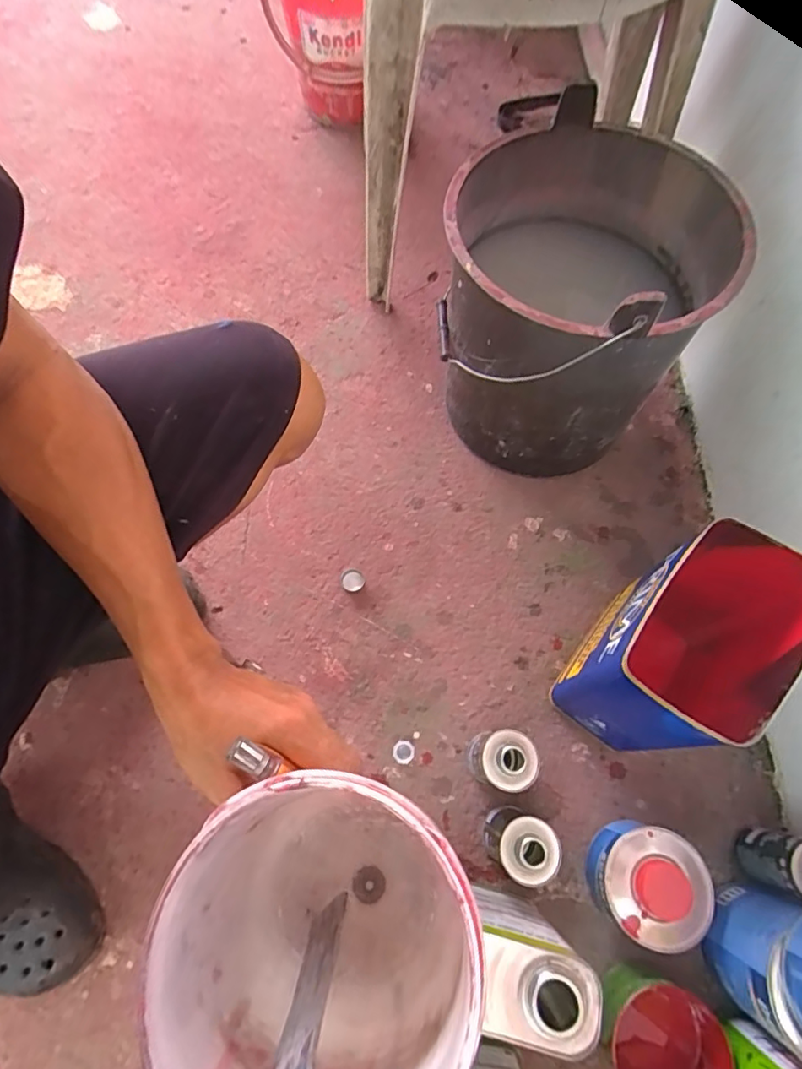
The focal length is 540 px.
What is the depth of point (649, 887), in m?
0.49
